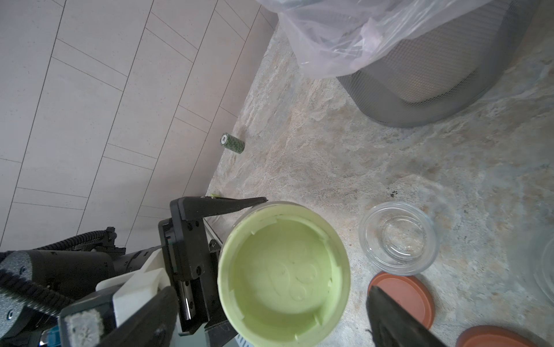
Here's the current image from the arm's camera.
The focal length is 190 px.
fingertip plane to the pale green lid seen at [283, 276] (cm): 2.6
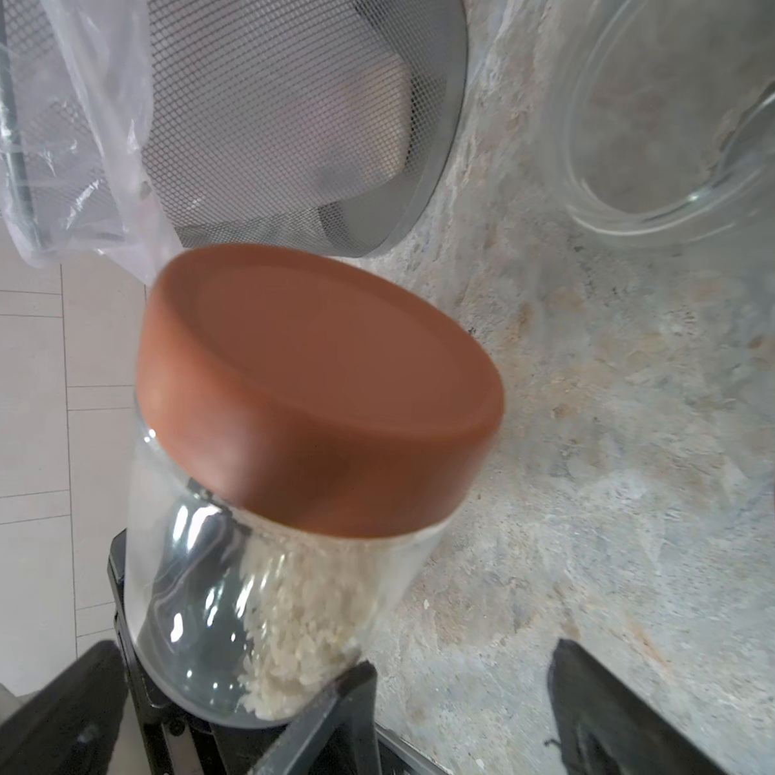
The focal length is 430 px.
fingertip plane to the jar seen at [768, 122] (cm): 14.6
